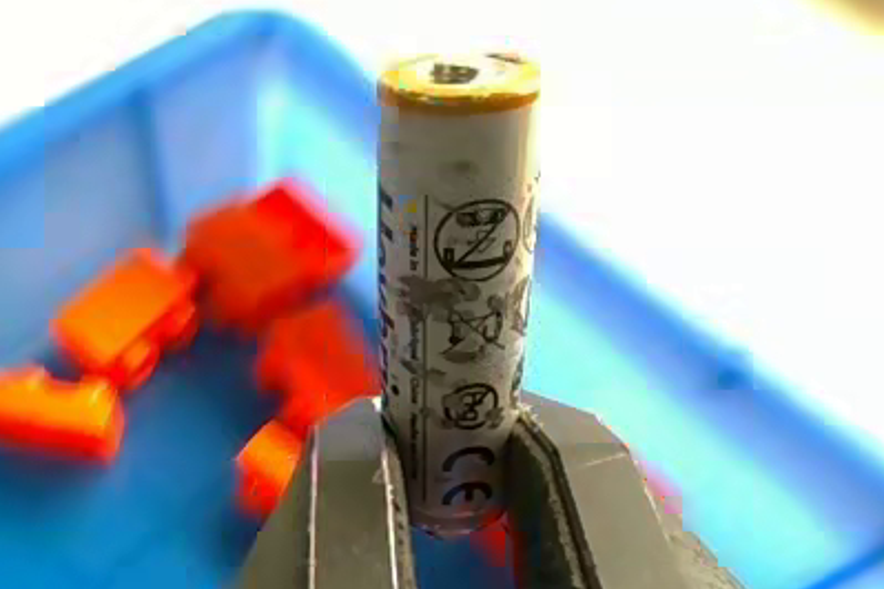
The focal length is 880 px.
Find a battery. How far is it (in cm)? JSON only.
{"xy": [457, 164], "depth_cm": 7.3}
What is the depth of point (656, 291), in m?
0.184
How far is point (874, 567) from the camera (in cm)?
16.6
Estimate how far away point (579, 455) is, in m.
0.080
